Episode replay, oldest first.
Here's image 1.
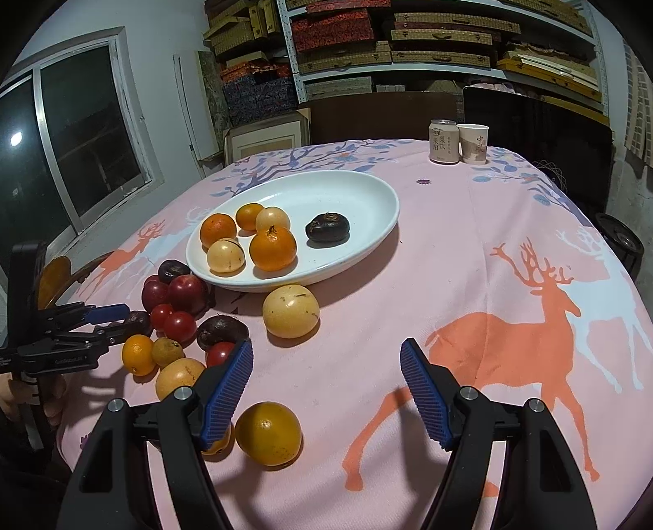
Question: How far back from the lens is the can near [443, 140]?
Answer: The can near [443, 140] sits about 42.7 cm away.

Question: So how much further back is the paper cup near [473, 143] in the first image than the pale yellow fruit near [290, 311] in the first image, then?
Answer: I'd say 24.0 cm.

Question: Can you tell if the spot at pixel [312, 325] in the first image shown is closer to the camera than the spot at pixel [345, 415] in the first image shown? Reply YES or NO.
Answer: NO

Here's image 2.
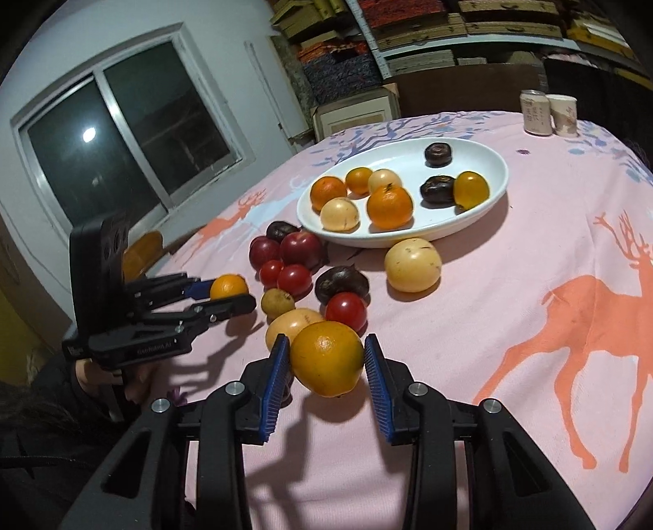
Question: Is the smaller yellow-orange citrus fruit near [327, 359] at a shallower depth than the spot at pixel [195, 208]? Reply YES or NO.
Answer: YES

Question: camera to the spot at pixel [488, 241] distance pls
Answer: The depth is 18.9 cm.

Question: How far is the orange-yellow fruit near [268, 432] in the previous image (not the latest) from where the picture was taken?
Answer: The orange-yellow fruit near [268, 432] in the previous image (not the latest) sits about 10.4 cm away.

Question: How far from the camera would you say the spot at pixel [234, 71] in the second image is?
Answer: It's roughly 116.6 cm from the lens.

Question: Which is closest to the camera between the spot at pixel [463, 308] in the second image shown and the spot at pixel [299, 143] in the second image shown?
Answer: I'd say the spot at pixel [463, 308] in the second image shown.

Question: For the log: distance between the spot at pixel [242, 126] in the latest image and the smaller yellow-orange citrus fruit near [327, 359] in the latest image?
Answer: It's about 160.3 cm.

